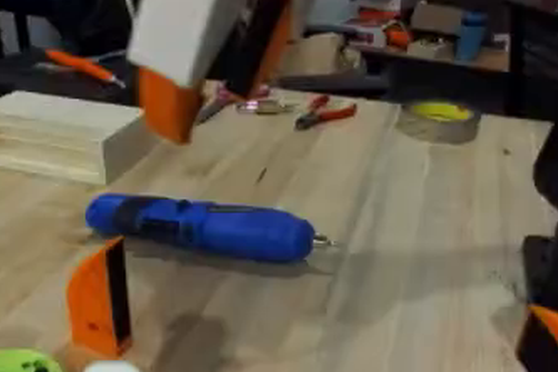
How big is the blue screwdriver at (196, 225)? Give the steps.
Physical size ≈ 22.6 cm
Endpoints: (86, 212), (332, 243)
Size in pixels = √((332 − 86)² + (243 − 212)²) = 248 px
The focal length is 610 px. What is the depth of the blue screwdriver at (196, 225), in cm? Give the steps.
Distance = focal length × physical size ÷ size in pixels = 610 × 22.6 ÷ 248 = 55.6 cm
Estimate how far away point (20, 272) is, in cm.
51.2
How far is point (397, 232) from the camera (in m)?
0.589
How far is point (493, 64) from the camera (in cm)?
187.8
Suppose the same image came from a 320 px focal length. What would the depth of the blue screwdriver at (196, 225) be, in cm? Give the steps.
Distance = focal length × physical size ÷ size in pixels = 320 × 22.6 ÷ 248 = 29.2 cm
